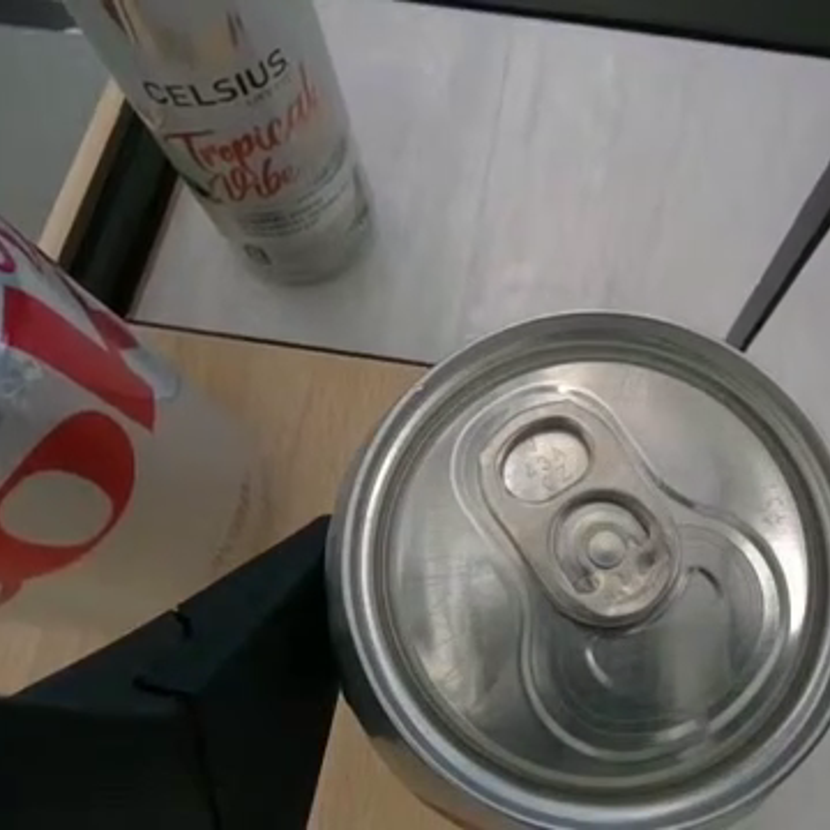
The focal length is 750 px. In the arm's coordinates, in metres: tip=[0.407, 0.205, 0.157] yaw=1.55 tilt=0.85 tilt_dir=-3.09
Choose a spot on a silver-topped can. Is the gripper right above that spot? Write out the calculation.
Silver-topped can: pixel (598, 545)
Spot straight below the gripper: (579, 553)
Error right in the picture ≈ 0.001 m
Error up in the picture ≈ -0.009 m
Picture right, in the arm's axes = (cos(yaw), sin(yaw)) = (cos(1.55), sin(1.55)) = (0.021, 1.000)
Picture up, in the arm's axes = (-sin(yaw), cos(yaw)) = (-1.000, 0.021)
Move = error right × picture right + error up × picture up = 0.001 × (0.021, 1.000) + (-0.009) × (-1.000, 0.021) = (0.009, 0.001) m
New position = tip + move = (0.407, 0.205) + (0.009, 0.001) = (0.416, 0.206) m
Length of the move = √(0.009² + 0.001²) = 0.009 m
Lined up (within 0.02 m)? 0.009 < 0.02, so yes
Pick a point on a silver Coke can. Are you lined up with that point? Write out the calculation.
Silver Coke can: pixel (8, 473)
Spot straight below the gripper: (579, 553)
Error right in the picture ≈ -0.081 m
Error up in the picture ≈ 0.008 m
Picture right, in the arm's axes = (cos(yaw), sin(yaw)) = (cos(1.55), sin(1.55)) = (0.021, 1.000)
Picture up, in the arm's axes = (-sin(yaw), cos(yaw)) = (-1.000, 0.021)
Move = error right × picture right + error up × picture up = -0.081 × (0.021, 1.000) + 0.008 × (-1.000, 0.021) = (-0.010, -0.081) m
New position = tip + move = (0.407, 0.205) + (-0.010, -0.081) = (0.397, 0.124) m
Length of the move = √((-0.010)² + (-0.081)²) = 0.082 m
Lined up (within 0.02 m)? 0.082 ≥ 0.02, so no
